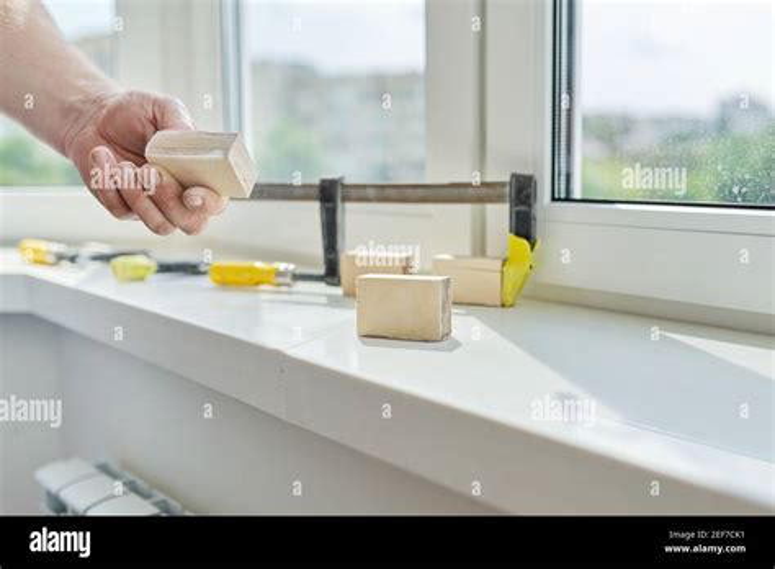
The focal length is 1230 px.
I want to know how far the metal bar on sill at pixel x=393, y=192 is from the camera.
about 48.0 in

